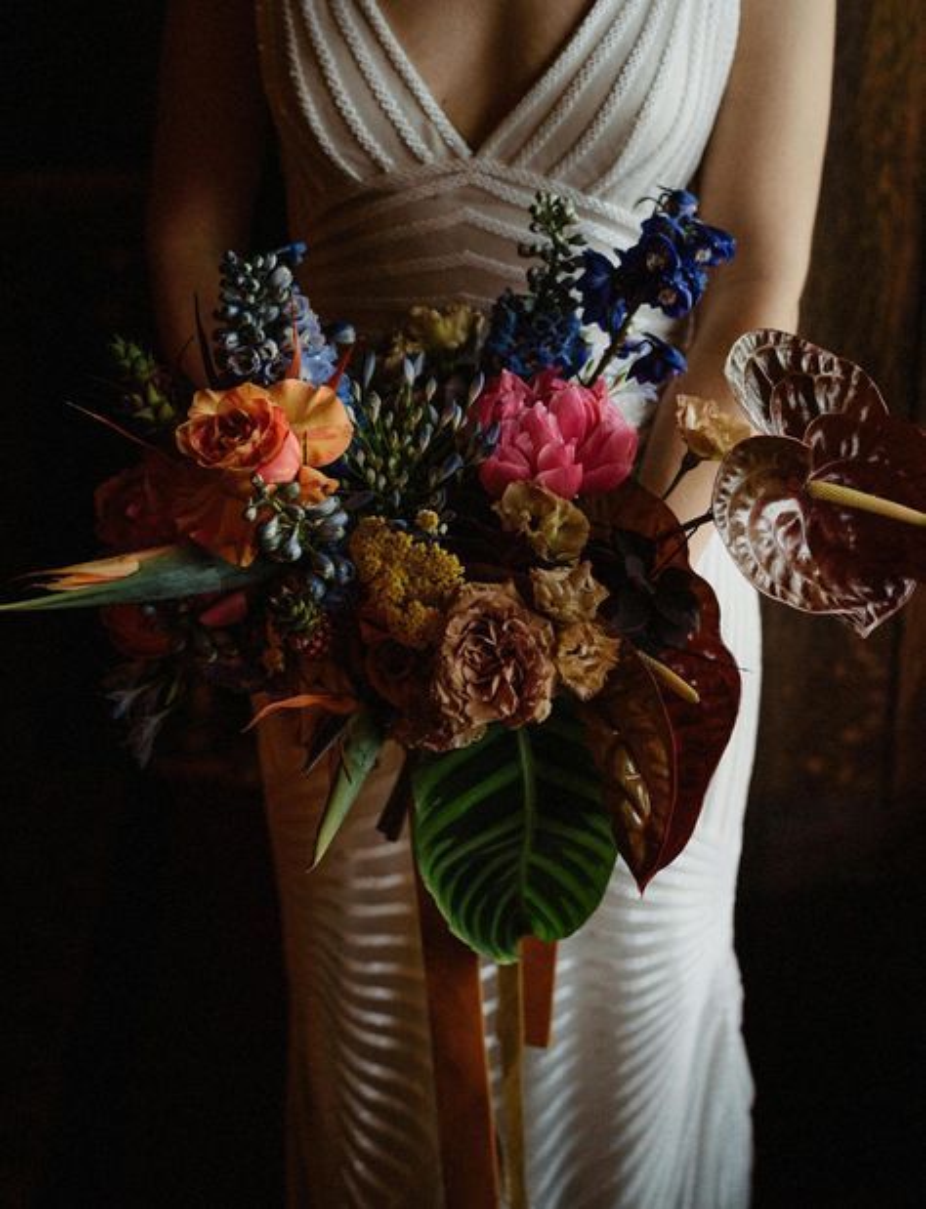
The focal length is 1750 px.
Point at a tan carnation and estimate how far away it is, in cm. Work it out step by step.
Pixel: (493, 661)
Edge pixels: (493, 584), (495, 721)
Size in the image = √((495 − 493)² + (721 − 584)²) = 137 px
Actual size ≈ 7.5 cm
Depth = focal length × actual size / size in the image = 1750 × 7.5 / 137 = 95.8 cm
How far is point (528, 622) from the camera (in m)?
0.979
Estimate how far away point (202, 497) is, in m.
1.005
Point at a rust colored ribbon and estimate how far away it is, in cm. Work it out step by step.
Pixel: (538, 989)
Edge pixels: (538, 940), (538, 1045)
Size in the image = 1045 − 940 = 105 px
Actual size ≈ 7.6 cm
Depth = focal length × actual size / size in the image = 1750 × 7.6 / 105 = 126.7 cm
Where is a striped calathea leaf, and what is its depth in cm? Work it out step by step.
Pixel: (514, 834)
Edge pixels: (499, 961), (526, 727)
Size in the image = √((526 − 499)² + (961 − 727)²) = 236 px
Actual size ≈ 14.6 cm
Depth = focal length × actual size / size in the image = 1750 × 14.6 / 236 = 108.3 cm
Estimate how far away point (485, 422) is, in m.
1.035
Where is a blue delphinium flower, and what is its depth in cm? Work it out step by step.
Pixel: (544, 303)
Edge pixels: (526, 375), (563, 198)
Size in the image = √((563 − 526)² + (375 − 198)²) = 181 px
Actual size ≈ 11.5 cm
Depth = focal length × actual size / size in the image = 1750 × 11.5 / 181 = 111.2 cm
